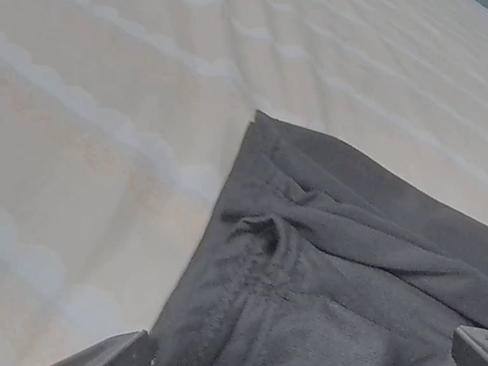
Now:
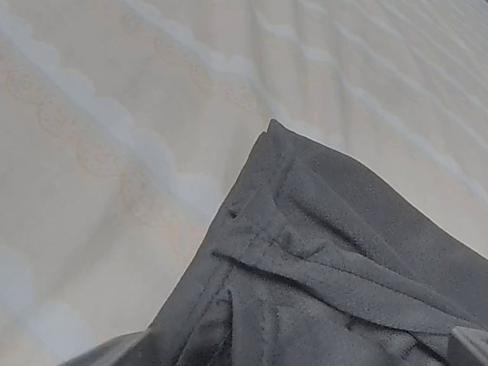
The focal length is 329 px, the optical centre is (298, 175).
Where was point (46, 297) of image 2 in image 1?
[75, 282]
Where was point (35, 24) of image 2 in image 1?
[32, 49]
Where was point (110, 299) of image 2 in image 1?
[132, 278]
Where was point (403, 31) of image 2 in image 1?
[372, 21]
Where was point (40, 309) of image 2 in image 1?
[71, 293]
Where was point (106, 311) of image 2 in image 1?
[130, 288]
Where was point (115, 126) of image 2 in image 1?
[119, 131]
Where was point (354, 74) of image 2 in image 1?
[328, 65]
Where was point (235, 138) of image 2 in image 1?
[226, 131]
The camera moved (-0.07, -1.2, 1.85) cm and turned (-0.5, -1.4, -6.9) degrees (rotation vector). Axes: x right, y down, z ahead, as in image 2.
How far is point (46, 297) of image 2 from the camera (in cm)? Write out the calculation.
In image 1: (75, 282)
Lens distortion: too large to triangulate
Depth ≈ 9.2 cm
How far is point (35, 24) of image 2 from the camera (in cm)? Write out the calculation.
In image 1: (32, 49)
Lens distortion: too large to triangulate
Depth ≈ 14.6 cm
